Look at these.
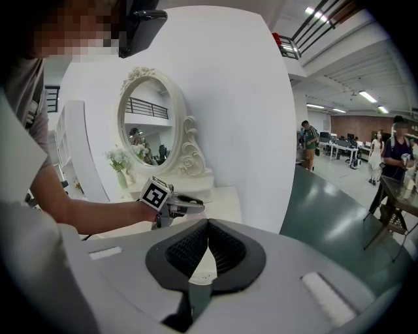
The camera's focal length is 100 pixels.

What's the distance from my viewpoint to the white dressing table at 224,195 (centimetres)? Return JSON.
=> {"value_cm": 53.3}
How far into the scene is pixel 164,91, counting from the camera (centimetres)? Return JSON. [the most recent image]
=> {"value_cm": 44.3}
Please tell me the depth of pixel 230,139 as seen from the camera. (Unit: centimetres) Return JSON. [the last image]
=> {"value_cm": 50.8}
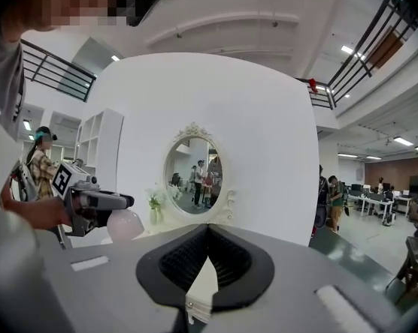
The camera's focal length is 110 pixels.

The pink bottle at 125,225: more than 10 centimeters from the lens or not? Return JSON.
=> {"value": true}
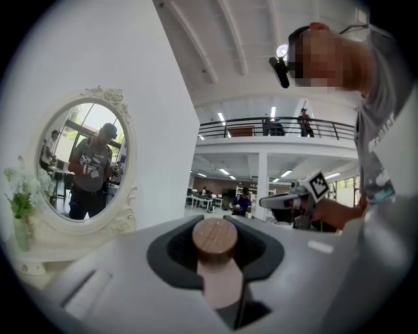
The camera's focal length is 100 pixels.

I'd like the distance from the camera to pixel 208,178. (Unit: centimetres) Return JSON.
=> {"value_cm": 631.6}
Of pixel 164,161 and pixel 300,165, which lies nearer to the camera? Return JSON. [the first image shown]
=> {"value": "pixel 164,161"}
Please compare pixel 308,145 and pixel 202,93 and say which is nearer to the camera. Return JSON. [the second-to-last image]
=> {"value": "pixel 308,145"}
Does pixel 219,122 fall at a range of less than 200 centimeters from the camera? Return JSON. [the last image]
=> {"value": false}
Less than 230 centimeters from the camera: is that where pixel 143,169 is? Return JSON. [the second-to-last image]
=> {"value": true}
